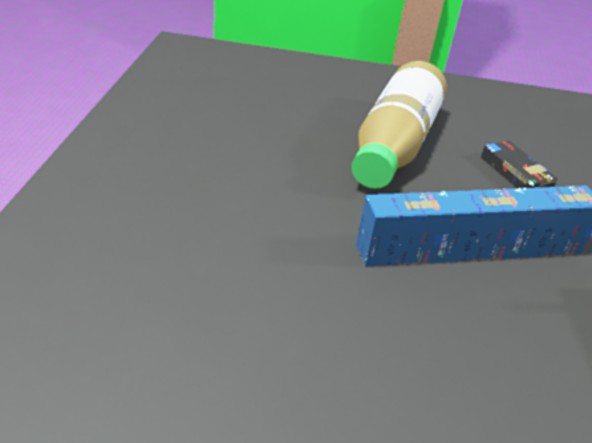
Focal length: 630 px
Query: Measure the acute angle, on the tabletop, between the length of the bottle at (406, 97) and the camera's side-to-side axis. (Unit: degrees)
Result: 68°
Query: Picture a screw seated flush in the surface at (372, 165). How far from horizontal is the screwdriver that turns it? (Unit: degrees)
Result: 0°
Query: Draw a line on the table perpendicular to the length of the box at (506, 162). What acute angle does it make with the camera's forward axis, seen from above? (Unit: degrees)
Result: 65°
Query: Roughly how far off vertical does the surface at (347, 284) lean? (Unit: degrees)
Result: 90°
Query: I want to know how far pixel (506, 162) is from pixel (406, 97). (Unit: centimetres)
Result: 9.1cm
